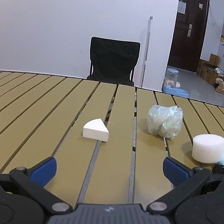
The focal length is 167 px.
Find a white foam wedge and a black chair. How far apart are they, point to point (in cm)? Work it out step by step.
White foam wedge: at (96, 129), depth ≈ 27.0 cm
Black chair: at (113, 62), depth ≈ 116.0 cm
Offset in the image plane ≈ 42.2 cm
Depth offset = 116.0 - 27.0 = 89.0 cm
Straight-line distance = sqrt(offset in the image plane^2 + depth offset^2) = sqrt(42.2^2 + 89.0^2) = 98.5 cm
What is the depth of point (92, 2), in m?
1.35
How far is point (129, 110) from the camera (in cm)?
38.7
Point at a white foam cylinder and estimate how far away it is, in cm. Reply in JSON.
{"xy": [209, 148], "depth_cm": 22.5}
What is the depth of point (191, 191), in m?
0.07
